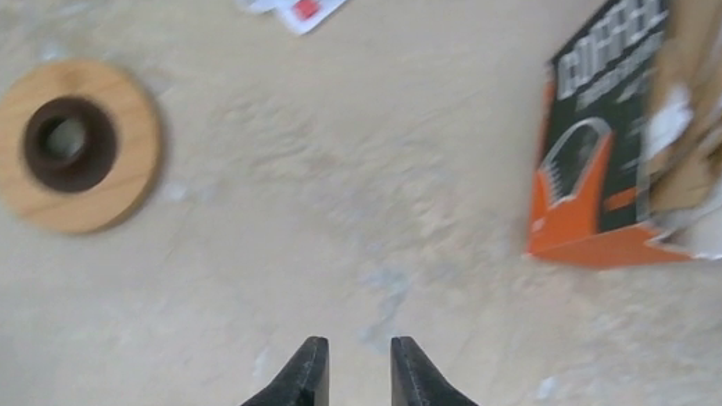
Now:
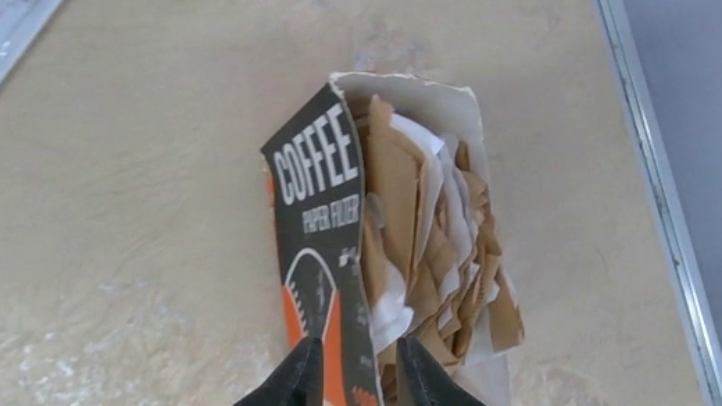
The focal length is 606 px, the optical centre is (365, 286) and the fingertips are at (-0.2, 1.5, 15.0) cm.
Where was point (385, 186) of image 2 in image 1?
[684, 28]
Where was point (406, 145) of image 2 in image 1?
out of view
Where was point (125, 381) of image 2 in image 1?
[390, 216]
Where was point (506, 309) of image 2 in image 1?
out of view
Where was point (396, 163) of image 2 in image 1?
[699, 6]
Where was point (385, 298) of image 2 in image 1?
[662, 113]
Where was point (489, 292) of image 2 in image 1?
out of view
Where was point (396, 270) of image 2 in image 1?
[679, 87]
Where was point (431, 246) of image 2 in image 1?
[716, 71]
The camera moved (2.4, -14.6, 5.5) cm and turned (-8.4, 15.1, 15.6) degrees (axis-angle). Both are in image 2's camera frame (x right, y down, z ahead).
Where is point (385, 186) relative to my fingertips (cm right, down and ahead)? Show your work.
Same point in image 1: (684, 28)
Lens distortion: small
Without the rotation = (684, 28) rotated by (8.4, -15.1, -15.6) degrees = (430, -114)
Disparity in y = -114 - 186 = -300 px
Pixels from centre = -114 - 286 = -400 px
Depth = (focal length * move down - pixels from centre * move ahead) / disparity = (606 * (-14.6) - (-400) * 5.5) / (-300) = (-8847.6 - (-2200)) / (-300) = -6647.6 / (-300) = 22.2 cm
Right of the camera = (x - centre x) * depth / focal length = (385 - 365) * 22.2 / 606 = 0.7 cm
Down from the camera = (y - centre y) * depth / focal length = (186 - 286) * 22.2 / 606 = -3.7 cm
From the fingertips = (right, down, depth) - fingertips = (0.7, -3.7, 22.2) - (-0.2, 1.5, 15.0) = (0.9, -5.2, 7.2) cm
Between the fingers? no
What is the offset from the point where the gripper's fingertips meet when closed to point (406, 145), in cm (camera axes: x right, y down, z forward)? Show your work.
Same point in image 1: out of view, so can't triangulate
Depth by eye: about 20.5 cm
Right of the camera = (x - centre x) * depth / focal length = (406 - 365) * 20.5 / 606 = 1.4 cm
Down from the camera = (y - centre y) * depth / focal length = (145 - 286) * 20.5 / 606 = -4.8 cm
From the fingertips = (right, down, depth) - fingertips = (1.4, -4.8, 20.5) - (-0.2, 1.5, 15.0) = (1.6, -6.3, 5.5) cm
Between the fingers? no
